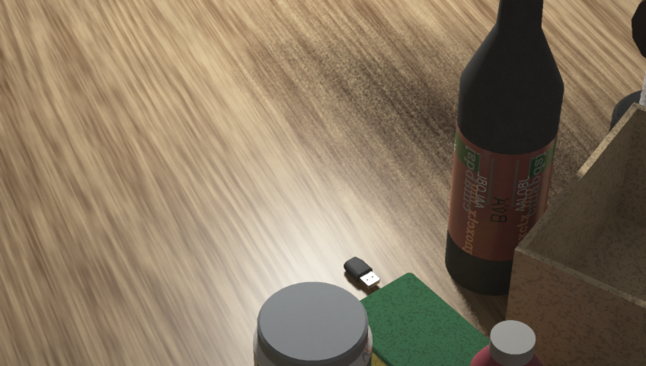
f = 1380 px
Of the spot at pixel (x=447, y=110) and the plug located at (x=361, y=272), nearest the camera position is the plug located at (x=361, y=272).
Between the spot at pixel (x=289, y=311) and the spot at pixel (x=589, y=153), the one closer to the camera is the spot at pixel (x=289, y=311).
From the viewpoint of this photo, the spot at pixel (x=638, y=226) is 115.8 cm away.
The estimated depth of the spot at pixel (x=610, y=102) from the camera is 128.6 cm.
